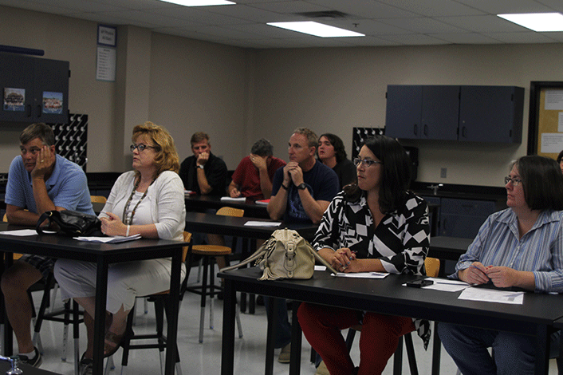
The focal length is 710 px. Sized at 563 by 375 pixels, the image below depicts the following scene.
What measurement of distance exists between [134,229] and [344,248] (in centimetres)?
113

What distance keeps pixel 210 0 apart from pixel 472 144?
3.79m

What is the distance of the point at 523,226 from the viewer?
2992 mm

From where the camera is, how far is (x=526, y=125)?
8258 mm

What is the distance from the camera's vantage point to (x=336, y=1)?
20.5 ft

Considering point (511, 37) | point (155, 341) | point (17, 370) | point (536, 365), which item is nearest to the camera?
point (17, 370)

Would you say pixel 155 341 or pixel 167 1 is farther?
pixel 167 1

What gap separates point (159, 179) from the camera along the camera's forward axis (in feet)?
12.6

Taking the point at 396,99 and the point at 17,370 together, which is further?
the point at 396,99

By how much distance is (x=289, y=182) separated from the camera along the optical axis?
16.3 feet

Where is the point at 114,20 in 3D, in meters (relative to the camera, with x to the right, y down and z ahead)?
(-1.83, -1.83, 7.79)

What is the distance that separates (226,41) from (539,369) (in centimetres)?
763

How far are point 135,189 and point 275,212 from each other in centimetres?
143

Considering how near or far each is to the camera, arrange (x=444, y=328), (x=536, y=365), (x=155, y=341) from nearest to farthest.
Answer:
(x=536, y=365)
(x=444, y=328)
(x=155, y=341)

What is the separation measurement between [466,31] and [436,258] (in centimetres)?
400

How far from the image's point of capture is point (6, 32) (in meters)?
7.07

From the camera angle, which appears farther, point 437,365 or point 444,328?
point 437,365

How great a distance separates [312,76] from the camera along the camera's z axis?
9639mm

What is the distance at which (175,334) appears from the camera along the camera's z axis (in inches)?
138

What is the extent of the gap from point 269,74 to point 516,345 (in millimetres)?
7782

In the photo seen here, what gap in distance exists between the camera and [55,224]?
3.65 m

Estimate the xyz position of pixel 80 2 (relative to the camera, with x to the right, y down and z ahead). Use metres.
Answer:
(-1.91, -1.75, 6.76)

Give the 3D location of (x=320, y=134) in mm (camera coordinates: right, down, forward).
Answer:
(517, -709, 9558)
